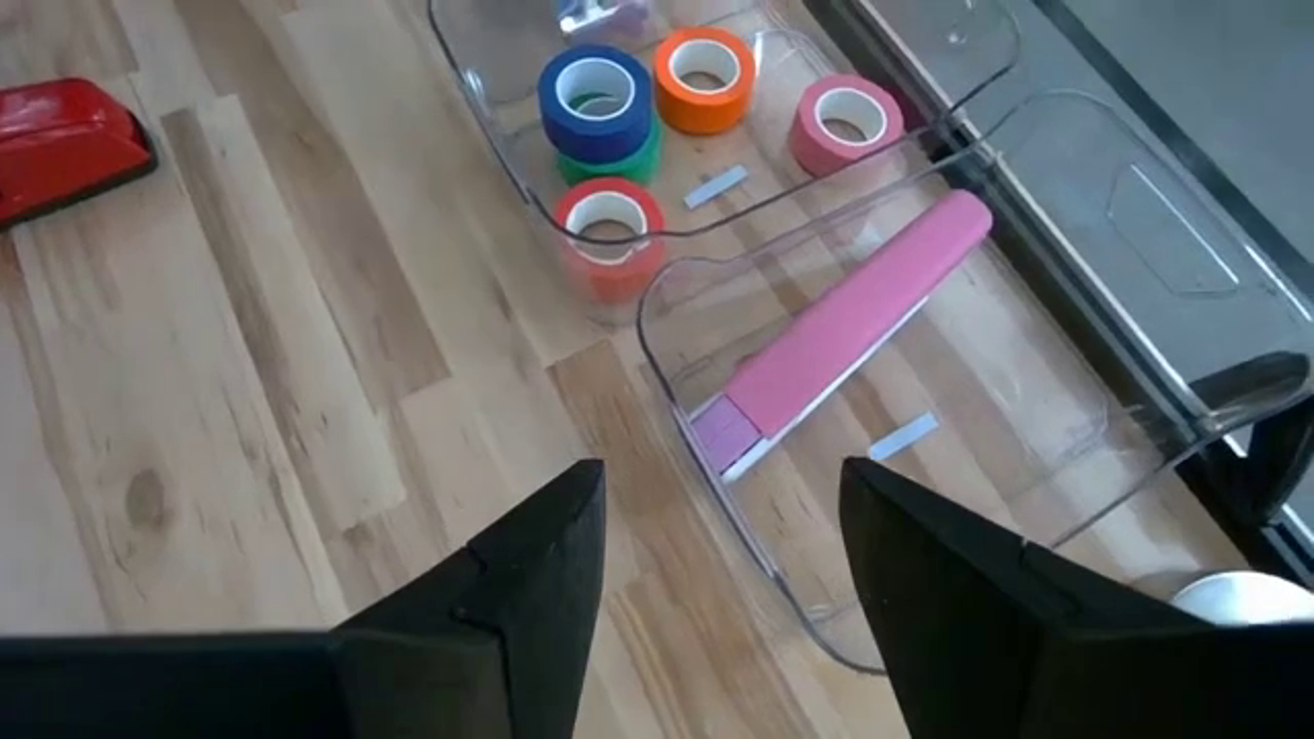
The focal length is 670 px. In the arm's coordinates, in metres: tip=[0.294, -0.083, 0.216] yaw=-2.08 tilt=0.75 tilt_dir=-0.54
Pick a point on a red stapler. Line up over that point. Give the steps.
Red stapler: at (74, 142)
Where the gripper would land: (675, 591)
Offset right in the picture ~ -0.314 m
Offset up in the picture ~ 0.215 m
Picture right, in the arm's axes = (cos(yaw), sin(yaw)) = (cos(-2.08), sin(-2.08)) = (-0.487, -0.873)
Picture up, in the arm's axes = (-sin(yaw), cos(yaw)) = (0.873, -0.487)
Move = offset right * picture right + offset up * picture up = -0.314 * (-0.487, -0.873) + 0.215 * (0.873, -0.487) = (0.341, 0.169) m
New position = tip + move = (0.294, -0.083) + (0.341, 0.169) = (0.635, 0.086) m
Distance to move = sqrt(0.341**2 + 0.169**2) = 0.381 m
Lined up before moving (within 0.02 m)? 0.381 >= 0.02, so no
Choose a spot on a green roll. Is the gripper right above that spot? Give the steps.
Green roll: at (637, 167)
Where the gripper would land: (675, 591)
Offset right in the picture ~ -0.022 m
Offset up in the picture ~ 0.227 m
Picture right, in the arm's axes = (cos(yaw), sin(yaw)) = (cos(-2.08), sin(-2.08)) = (-0.487, -0.873)
Picture up, in the arm's axes = (-sin(yaw), cos(yaw)) = (0.873, -0.487)
Move = offset right * picture right + offset up * picture up = -0.022 * (-0.487, -0.873) + 0.227 * (0.873, -0.487) = (0.209, -0.091) m
New position = tip + move = (0.294, -0.083) + (0.209, -0.091) = (0.503, -0.174) m
Distance to move = sqrt(0.209**2 + (-0.091)**2) = 0.228 m
Lined up (within 0.02 m)? 0.228 >= 0.02, so no
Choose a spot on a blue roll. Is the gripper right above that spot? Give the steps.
Blue roll: at (596, 72)
Where the gripper would land: (675, 591)
Offset right in the picture ~ -0.045 m
Offset up in the picture ~ 0.265 m
Picture right, in the arm's axes = (cos(yaw), sin(yaw)) = (cos(-2.08), sin(-2.08)) = (-0.487, -0.873)
Picture up, in the arm's axes = (-sin(yaw), cos(yaw)) = (0.873, -0.487)
Move = offset right * picture right + offset up * picture up = -0.045 * (-0.487, -0.873) + 0.265 * (0.873, -0.487) = (0.253, -0.090) m
New position = tip + move = (0.294, -0.083) + (0.253, -0.090) = (0.547, -0.173) m
Distance to move = sqrt(0.253**2 + (-0.090)**2) = 0.269 m
Lined up (within 0.02 m)? 0.269 >= 0.02, so no
